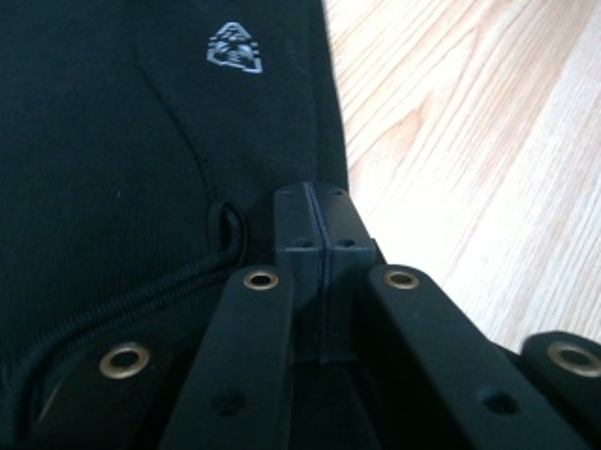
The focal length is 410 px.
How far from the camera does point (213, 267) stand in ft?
0.320

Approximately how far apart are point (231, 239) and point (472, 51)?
12.7 cm

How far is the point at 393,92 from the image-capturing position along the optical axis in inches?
5.76

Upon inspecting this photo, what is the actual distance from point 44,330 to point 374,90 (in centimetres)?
12.3

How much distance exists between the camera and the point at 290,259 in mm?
83

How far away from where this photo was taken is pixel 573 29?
0.183 meters

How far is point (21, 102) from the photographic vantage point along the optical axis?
9.7 cm

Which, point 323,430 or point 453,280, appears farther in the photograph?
point 453,280

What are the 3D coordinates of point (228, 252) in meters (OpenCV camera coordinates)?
(-0.018, 0.007, 0.099)

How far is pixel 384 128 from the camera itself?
0.462 feet

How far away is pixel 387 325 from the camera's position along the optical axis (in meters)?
0.068

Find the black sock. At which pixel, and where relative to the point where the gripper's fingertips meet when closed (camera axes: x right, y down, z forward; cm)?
(115, 141), offset (-5.1, -2.3, -1.1)

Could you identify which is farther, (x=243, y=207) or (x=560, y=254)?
(x=560, y=254)

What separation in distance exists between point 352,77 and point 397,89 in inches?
0.67

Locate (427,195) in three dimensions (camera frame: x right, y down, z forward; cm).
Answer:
(4.2, -1.0, 13.8)

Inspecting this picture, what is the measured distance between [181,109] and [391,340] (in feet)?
0.266

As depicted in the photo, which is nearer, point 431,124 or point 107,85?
point 107,85

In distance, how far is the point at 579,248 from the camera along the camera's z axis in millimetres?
149
